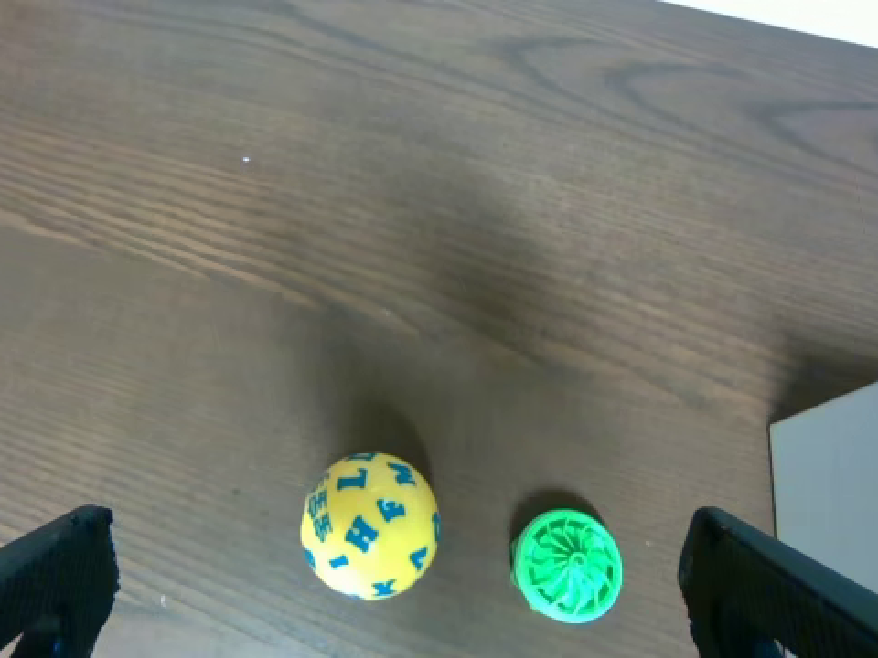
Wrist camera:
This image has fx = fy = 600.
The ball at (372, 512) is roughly 6 cm across.
